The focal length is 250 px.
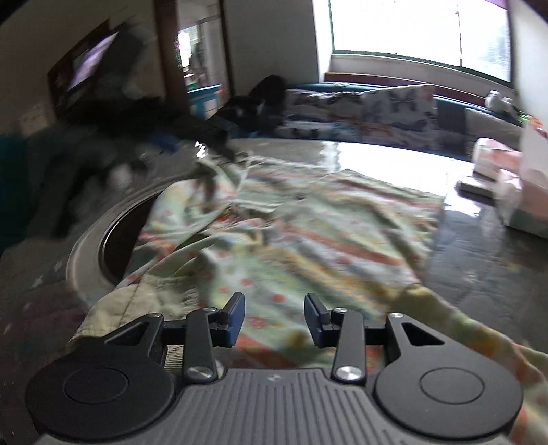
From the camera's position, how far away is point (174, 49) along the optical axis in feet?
6.594

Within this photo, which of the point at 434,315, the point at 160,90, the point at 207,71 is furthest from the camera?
the point at 207,71

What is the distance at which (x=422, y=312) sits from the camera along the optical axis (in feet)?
0.516

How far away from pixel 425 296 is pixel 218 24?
4.765m

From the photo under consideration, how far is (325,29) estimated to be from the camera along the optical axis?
1779 millimetres

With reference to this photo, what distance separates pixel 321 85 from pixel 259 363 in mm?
2012

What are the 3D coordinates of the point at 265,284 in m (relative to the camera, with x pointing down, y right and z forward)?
(0.037, -0.007, 0.202)

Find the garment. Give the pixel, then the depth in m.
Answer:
(308, 232), 0.254 m

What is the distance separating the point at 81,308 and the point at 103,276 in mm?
49

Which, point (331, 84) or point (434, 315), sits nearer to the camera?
point (434, 315)

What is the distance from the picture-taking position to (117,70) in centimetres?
13.2

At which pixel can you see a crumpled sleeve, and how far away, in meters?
(112, 307), 0.170 meters

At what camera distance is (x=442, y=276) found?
19.2 centimetres

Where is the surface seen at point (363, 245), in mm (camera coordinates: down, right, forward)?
(7, 84, 230)

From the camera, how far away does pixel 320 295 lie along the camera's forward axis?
18.6 cm

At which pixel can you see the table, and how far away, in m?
[112,236], 0.298 m

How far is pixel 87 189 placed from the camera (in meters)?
0.163

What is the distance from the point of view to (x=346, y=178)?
35.5 centimetres

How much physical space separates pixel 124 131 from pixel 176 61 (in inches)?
110.82

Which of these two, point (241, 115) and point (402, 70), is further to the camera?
point (402, 70)
